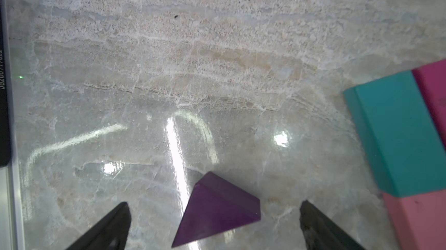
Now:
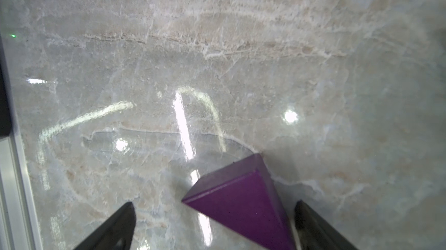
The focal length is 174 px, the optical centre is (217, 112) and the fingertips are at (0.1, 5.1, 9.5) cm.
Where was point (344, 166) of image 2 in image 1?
[278, 192]
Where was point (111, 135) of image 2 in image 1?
[100, 166]
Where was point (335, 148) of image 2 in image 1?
[271, 178]
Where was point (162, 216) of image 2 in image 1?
[139, 238]
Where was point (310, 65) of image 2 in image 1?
[252, 115]
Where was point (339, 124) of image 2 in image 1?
[273, 160]
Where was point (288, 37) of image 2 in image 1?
[237, 94]
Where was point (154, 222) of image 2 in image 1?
[132, 243]
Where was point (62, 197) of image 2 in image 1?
[51, 223]
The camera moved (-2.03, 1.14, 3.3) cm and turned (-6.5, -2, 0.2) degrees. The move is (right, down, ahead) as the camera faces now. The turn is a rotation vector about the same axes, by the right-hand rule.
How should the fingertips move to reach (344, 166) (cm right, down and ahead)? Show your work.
In image 1: (278, 192)
Lens distortion: small
Corrected for the turn = (278, 192) rotated by (6.5, 2, -0.2) degrees = (282, 170)
Shift in x = 282 - 344 = -62 px
Pixels from centre = 282 - 217 = 65 px
Depth = (focal length * move right - pixels from centre * move ahead) / shift = (174 * (-2.03) - 65 * 3.3) / (-62) = (-353.22 - 214.5) / (-62) = -567.72 / (-62) = 9.2 cm
Right of the camera = (x - centre x) * depth / focal length = (344 - 217) * 9.2 / 174 = 6.7 cm
Down from the camera = (y - centre y) * depth / focal length = (166 - 112) * 9.2 / 174 = 2.9 cm
Offset = (right, down, depth) - fingertips = (6.7, 2.9, 9.2) - (0.1, 5.1, 9.5) = (6.6, -2.2, -0.3) cm
Between the fingers? no
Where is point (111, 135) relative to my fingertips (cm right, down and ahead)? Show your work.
In image 1: (100, 166)
Lens distortion: small
Corrected for the turn = (100, 166) rotated by (6.5, 2, -0.2) degrees = (112, 144)
Shift in y = 144 - 135 = 9 px, too small to triangulate
Estimated depth ≈ 12.9 cm
Right of the camera = (x - centre x) * depth / focal length = (111 - 217) * 12.9 / 174 = -7.9 cm
Down from the camera = (y - centre y) * depth / focal length = (135 - 112) * 12.9 / 174 = 1.7 cm
Offset = (right, down, depth) - fingertips = (-7.9, 1.7, 12.9) - (0.1, 5.1, 9.5) = (-8.0, -3.4, 3.4) cm
Between the fingers? no
